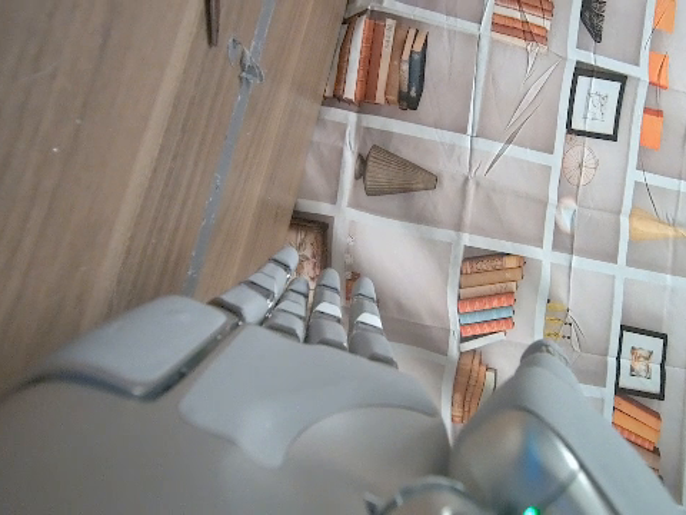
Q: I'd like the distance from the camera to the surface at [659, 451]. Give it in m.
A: Roughly 0.493 m.
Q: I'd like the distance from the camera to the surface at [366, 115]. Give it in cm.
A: Roughly 52.5 cm.
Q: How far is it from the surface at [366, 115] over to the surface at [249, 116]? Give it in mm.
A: Roughly 296 mm.
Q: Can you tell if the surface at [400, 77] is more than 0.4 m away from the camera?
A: Yes.
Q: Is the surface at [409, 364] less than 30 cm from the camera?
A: No.
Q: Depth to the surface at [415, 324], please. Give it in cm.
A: Roughly 49.8 cm.
